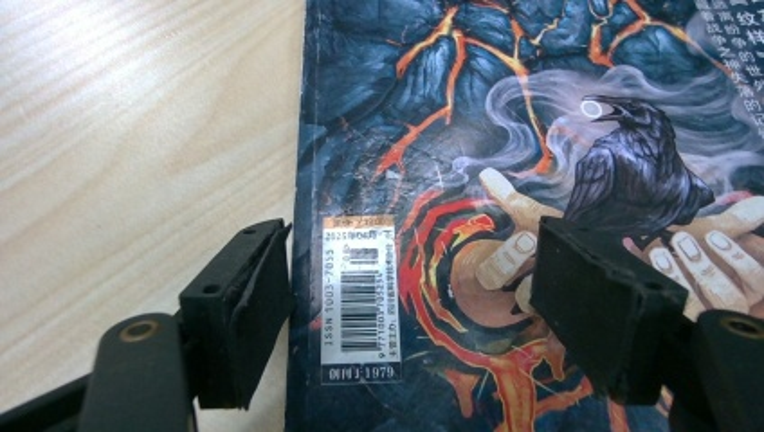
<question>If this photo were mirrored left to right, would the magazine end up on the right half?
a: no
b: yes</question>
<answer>a</answer>
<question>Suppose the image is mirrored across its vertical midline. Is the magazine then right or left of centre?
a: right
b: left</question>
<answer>b</answer>
